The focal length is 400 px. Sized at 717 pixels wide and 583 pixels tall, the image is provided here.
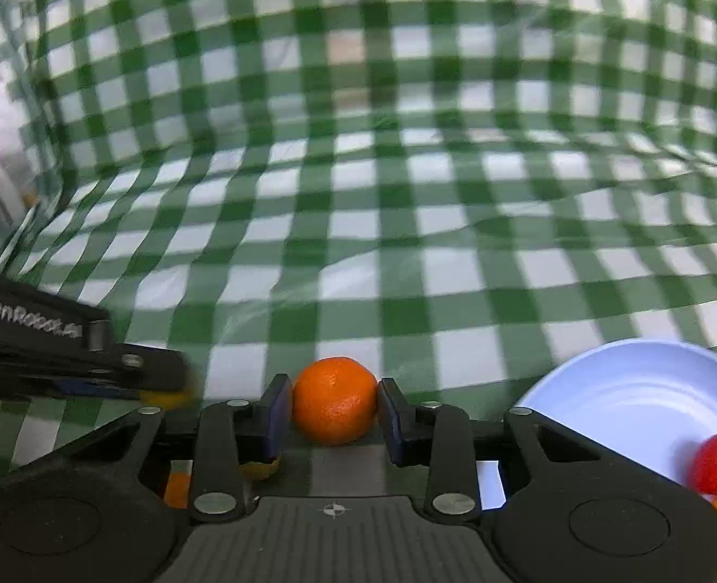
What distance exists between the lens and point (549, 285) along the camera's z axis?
0.22m

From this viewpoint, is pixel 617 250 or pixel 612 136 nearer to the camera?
pixel 617 250

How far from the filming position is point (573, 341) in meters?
0.19

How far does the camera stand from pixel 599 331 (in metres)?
0.19

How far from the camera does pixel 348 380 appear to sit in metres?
0.14

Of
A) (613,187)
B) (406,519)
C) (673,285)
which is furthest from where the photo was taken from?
(613,187)

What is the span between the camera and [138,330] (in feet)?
0.72

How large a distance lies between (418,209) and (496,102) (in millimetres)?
174

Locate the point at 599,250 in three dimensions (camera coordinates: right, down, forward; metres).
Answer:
(0.162, -0.027, 0.236)

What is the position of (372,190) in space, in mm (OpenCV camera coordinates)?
(11, -76, 297)

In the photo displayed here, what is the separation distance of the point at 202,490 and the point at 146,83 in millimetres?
406

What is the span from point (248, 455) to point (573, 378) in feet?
0.46

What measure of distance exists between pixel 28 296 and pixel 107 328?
0.03m

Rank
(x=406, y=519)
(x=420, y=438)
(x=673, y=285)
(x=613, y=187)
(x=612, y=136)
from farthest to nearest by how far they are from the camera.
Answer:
(x=612, y=136)
(x=613, y=187)
(x=673, y=285)
(x=420, y=438)
(x=406, y=519)

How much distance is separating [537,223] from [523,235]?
0.69 inches

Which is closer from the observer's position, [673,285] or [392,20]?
[673,285]

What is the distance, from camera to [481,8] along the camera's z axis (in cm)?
29.5

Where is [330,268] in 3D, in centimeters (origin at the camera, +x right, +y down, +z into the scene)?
(-1.6, -1.4, 24.2)

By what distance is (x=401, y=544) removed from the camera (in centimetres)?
4.9

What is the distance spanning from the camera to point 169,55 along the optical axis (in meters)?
0.31

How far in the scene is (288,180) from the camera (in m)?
0.31

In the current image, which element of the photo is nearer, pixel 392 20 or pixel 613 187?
pixel 613 187

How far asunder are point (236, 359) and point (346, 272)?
0.08m
